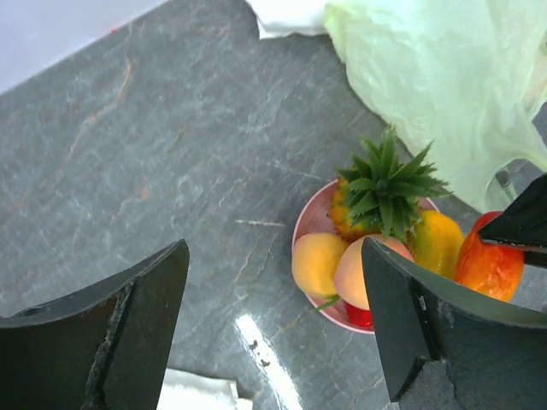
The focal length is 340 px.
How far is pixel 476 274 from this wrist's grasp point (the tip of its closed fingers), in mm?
233

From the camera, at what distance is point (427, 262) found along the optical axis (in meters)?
0.376

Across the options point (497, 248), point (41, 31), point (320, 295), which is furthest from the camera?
point (41, 31)

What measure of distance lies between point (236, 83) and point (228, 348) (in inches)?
14.67

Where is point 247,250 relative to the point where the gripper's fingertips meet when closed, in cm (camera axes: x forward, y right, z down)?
(29.8, -4.0, 4.1)

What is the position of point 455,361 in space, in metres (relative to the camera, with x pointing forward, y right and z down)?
(0.071, 0.038, 0.034)

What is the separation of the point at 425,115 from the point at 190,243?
0.338 metres

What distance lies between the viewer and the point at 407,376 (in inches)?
3.84

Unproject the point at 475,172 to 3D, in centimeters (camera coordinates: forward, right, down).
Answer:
(43.5, 25.9, -4.4)

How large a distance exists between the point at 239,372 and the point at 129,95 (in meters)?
0.424

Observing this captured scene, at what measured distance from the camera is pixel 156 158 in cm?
47.9

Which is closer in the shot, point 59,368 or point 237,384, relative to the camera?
point 59,368

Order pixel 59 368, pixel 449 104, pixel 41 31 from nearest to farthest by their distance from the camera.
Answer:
pixel 59 368 < pixel 449 104 < pixel 41 31

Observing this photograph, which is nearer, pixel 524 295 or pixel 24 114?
pixel 524 295

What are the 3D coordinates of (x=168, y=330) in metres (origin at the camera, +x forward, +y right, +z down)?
(0.121, -0.040, 0.046)

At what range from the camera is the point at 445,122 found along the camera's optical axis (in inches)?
16.04

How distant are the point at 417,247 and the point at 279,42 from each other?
0.363 m

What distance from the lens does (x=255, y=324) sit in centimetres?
42.7

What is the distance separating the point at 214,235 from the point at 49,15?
385 mm

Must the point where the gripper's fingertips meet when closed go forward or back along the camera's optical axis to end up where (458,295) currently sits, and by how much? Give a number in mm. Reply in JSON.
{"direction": "back", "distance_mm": 65}

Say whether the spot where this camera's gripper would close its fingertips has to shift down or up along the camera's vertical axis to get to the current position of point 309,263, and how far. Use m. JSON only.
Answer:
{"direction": "down", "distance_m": 0.044}

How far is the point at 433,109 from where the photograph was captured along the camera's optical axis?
390 mm

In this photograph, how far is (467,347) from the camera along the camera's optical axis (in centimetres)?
6.6

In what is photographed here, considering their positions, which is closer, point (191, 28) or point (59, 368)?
point (59, 368)

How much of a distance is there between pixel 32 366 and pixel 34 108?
583 mm

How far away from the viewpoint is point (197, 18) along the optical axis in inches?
20.78

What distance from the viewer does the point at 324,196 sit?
0.436m
